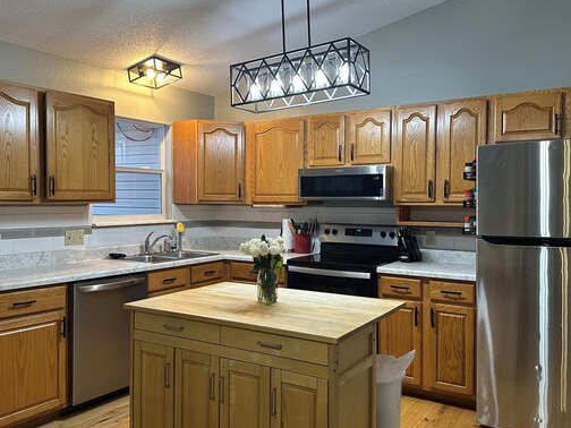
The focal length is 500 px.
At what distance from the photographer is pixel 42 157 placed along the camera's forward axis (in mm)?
3228

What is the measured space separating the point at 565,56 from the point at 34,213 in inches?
151

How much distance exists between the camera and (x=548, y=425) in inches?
112

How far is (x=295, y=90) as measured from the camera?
246 centimetres

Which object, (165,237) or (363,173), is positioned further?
(165,237)

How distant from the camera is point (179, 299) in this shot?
2400 mm

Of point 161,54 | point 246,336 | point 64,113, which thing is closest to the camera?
point 246,336

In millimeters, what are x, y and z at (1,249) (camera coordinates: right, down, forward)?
(-1896, 239, 3295)

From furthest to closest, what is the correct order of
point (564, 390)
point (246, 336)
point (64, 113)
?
point (64, 113), point (564, 390), point (246, 336)

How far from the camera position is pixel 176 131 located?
4608 millimetres

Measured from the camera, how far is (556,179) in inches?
108

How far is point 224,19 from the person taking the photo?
3.64 meters

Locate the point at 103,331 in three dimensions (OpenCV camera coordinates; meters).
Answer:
(-1.21, 0.78, 3.28)

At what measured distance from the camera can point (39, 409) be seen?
292 cm

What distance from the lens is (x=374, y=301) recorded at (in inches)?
94.7

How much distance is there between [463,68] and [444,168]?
2.72 feet

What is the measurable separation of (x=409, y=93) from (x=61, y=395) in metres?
3.32

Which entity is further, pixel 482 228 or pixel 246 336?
pixel 482 228

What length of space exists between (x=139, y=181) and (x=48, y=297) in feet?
5.77

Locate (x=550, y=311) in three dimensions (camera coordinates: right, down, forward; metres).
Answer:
(1.50, 0.55, 2.82)

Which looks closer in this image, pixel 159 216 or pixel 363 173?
pixel 363 173

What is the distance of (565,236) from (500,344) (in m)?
0.75

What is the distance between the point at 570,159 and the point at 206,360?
219 centimetres
